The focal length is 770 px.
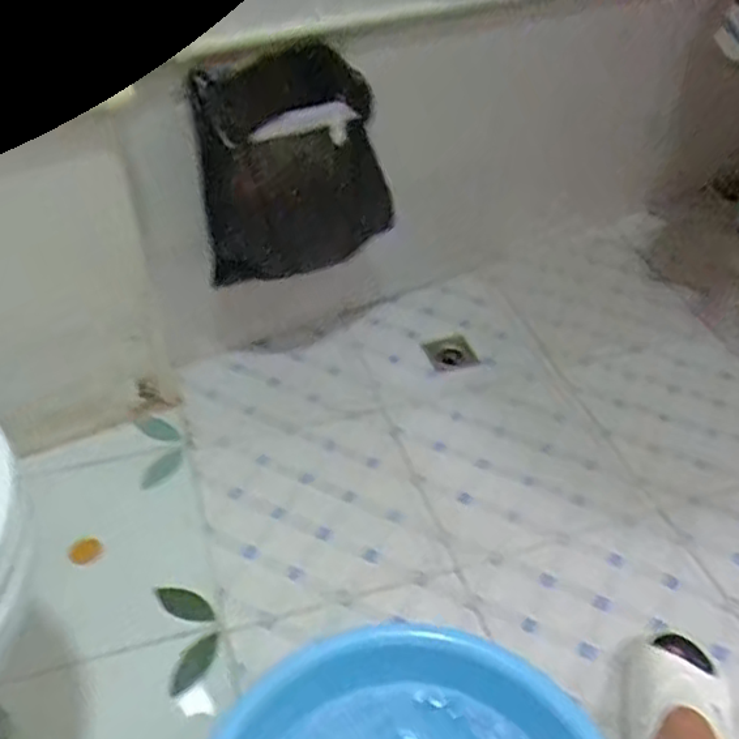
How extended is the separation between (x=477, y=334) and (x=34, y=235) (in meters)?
0.716

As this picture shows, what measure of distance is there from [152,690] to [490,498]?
1.605 feet

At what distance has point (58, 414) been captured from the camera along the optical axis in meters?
1.077

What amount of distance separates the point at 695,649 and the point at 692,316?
0.674 metres

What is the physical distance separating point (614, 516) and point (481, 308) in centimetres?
49.0

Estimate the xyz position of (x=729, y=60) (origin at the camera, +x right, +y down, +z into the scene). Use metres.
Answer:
(0.508, -0.436, 1.093)

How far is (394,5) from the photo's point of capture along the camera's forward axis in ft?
4.628

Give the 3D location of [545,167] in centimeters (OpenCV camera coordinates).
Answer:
(36.6, -42.1, 161.2)

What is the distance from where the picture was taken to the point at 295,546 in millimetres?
1006

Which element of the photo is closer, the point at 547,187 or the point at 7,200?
the point at 7,200

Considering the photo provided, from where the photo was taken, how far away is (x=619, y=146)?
4.834 feet

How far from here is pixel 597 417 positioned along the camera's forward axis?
3.860ft

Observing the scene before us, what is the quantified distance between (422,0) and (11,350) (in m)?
0.914

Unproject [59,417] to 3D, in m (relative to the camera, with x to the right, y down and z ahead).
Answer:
(-0.433, 0.067, 1.080)

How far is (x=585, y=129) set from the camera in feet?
4.991

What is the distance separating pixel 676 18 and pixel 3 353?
42.56 inches

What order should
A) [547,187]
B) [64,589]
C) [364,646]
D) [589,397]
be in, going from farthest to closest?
[547,187]
[589,397]
[64,589]
[364,646]

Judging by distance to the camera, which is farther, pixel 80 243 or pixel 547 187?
pixel 547 187

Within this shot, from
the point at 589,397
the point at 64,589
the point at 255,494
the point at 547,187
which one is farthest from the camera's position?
the point at 547,187

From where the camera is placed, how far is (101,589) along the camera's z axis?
94.7 cm

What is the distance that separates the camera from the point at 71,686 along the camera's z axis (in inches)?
33.88

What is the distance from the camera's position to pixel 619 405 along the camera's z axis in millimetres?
1205

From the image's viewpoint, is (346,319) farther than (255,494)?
Yes
